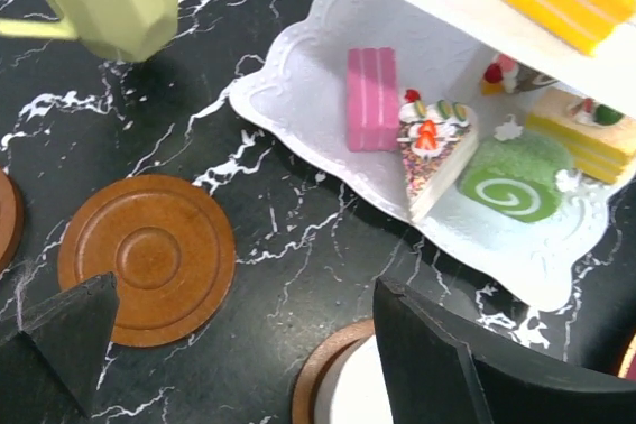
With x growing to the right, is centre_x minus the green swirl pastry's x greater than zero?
No
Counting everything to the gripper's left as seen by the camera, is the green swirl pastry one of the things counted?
No
